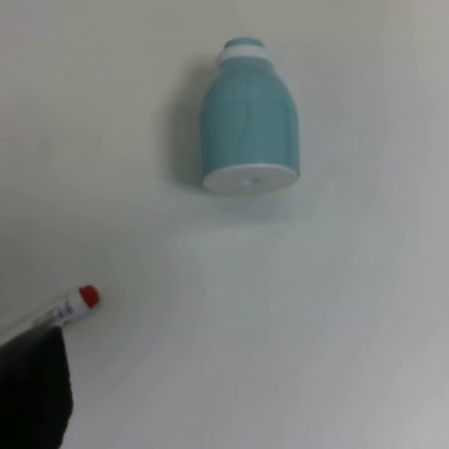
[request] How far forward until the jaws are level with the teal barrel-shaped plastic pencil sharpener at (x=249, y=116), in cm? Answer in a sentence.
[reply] Ignoring sideways offset, the teal barrel-shaped plastic pencil sharpener at (x=249, y=116) is ahead of the fingertips along the approach axis by 21.7 centimeters.
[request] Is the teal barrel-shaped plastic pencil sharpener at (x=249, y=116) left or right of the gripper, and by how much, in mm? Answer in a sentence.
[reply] Centering the tool tip on the teal barrel-shaped plastic pencil sharpener at (x=249, y=116) calls for a sideways translation of 19 millimeters to the left.
